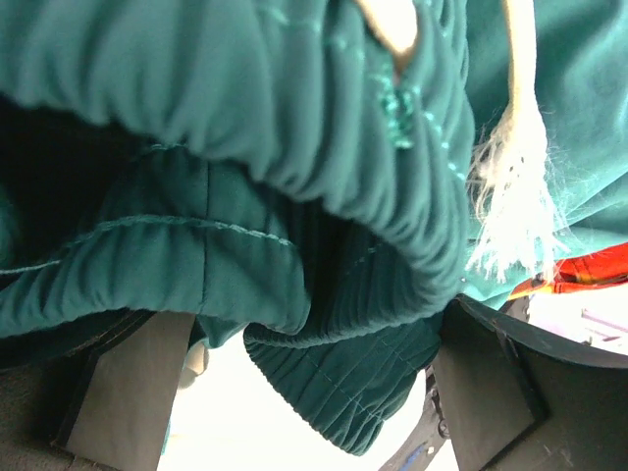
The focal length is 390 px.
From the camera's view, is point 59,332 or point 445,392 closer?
point 59,332

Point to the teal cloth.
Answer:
(294,147)

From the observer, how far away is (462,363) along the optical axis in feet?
0.352

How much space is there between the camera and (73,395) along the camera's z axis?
7.1cm

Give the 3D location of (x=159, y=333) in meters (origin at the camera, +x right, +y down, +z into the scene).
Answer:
(-0.045, 0.028, 0.112)

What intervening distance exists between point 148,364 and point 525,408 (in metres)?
0.092

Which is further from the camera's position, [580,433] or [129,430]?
[129,430]

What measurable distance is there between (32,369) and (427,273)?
7.1cm

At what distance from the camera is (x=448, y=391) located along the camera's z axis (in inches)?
4.63

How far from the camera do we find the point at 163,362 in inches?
4.52

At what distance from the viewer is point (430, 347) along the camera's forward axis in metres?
0.126

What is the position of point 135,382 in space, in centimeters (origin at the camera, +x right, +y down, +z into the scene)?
(-4.6, 3.7, 9.7)

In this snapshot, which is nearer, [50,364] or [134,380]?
[50,364]

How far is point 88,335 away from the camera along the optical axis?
85 millimetres

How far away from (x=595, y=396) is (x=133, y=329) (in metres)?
0.096

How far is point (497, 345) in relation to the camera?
0.087 m

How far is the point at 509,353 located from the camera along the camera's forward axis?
0.271 feet

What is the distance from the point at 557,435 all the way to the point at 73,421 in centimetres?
8.9
